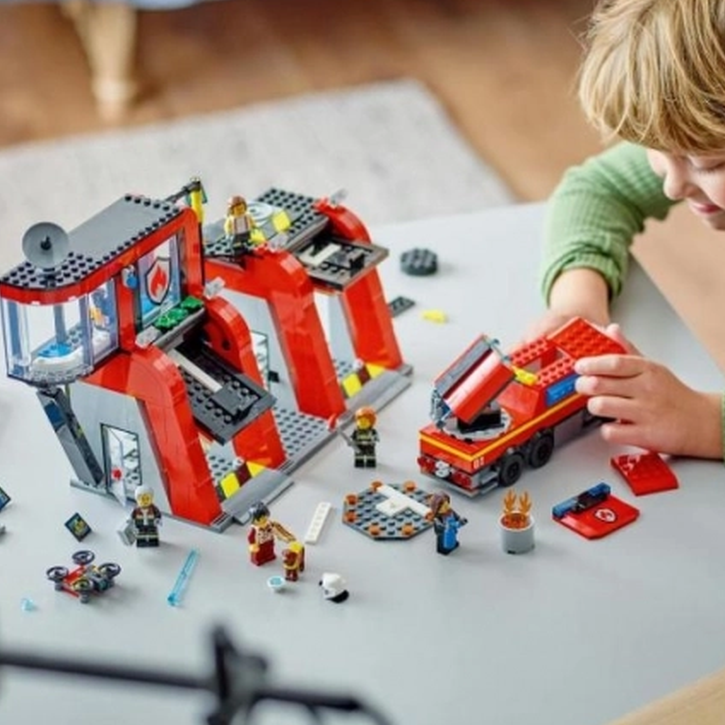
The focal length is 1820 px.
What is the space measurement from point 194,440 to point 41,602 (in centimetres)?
14

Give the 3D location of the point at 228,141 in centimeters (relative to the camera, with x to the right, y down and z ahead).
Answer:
(-21, -35, 291)

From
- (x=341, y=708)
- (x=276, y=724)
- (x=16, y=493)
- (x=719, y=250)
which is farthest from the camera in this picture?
(x=719, y=250)

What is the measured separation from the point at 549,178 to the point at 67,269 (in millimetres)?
1717

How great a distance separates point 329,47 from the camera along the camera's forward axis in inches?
127

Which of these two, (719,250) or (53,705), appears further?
(719,250)

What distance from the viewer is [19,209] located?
2747 mm

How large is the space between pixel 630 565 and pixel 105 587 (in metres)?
0.34

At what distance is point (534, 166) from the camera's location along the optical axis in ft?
9.25

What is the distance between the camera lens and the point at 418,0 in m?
3.34

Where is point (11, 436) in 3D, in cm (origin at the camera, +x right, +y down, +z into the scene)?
(-25, 5, 132)

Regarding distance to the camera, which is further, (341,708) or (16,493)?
(16,493)

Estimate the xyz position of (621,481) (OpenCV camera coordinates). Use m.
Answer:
(0.18, 0.08, 1.25)

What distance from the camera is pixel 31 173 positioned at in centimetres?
283

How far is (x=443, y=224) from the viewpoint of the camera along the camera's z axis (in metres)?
1.56

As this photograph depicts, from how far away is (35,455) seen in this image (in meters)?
1.30

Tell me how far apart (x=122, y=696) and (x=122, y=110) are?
207 cm

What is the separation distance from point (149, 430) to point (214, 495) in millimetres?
64

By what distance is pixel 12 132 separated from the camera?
2.97 m

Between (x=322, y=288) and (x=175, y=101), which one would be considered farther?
(x=175, y=101)

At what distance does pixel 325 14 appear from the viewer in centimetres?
331

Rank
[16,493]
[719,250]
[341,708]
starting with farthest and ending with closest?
[719,250], [16,493], [341,708]

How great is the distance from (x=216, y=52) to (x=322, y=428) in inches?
78.6
